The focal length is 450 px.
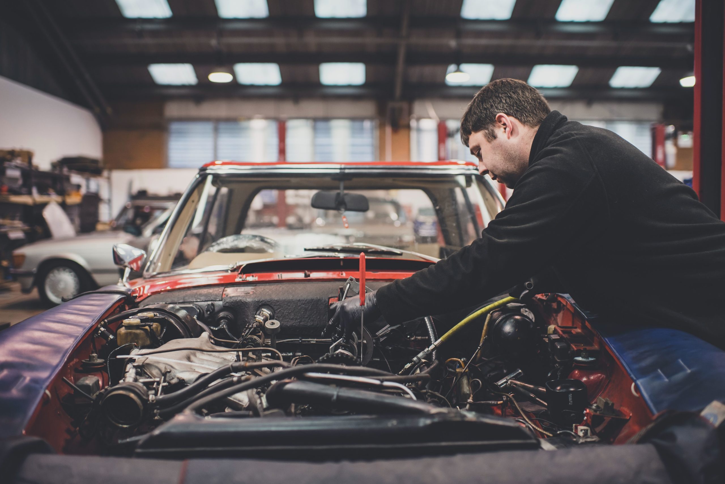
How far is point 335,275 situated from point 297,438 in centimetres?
110

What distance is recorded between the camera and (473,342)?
1.90 metres

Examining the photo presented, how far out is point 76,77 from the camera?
1266 cm

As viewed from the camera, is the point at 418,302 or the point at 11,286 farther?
the point at 11,286

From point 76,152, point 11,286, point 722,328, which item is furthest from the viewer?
point 76,152

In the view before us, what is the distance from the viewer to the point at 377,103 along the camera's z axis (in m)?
14.1

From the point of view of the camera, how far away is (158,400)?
126 cm

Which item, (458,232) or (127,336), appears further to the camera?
(458,232)

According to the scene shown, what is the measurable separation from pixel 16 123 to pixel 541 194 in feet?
41.5

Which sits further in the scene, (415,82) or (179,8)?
(415,82)

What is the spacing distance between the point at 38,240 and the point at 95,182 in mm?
3697

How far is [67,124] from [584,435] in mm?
14773

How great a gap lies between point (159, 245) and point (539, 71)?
44.0ft

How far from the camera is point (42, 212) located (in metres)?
9.57

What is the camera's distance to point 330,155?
14.3 metres

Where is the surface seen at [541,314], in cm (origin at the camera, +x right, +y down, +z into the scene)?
(82, 33, 204)

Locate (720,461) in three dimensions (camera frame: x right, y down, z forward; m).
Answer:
(0.70, 0.43, 0.88)

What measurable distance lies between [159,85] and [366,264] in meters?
13.9

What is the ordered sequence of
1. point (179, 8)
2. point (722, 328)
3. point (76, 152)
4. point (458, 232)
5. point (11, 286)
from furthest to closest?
point (76, 152) > point (179, 8) > point (11, 286) > point (458, 232) > point (722, 328)

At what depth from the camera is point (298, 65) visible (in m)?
12.6

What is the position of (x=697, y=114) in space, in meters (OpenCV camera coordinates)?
(2.08, -0.79, 2.78)

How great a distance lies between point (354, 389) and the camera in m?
1.23

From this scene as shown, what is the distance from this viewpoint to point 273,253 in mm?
2400
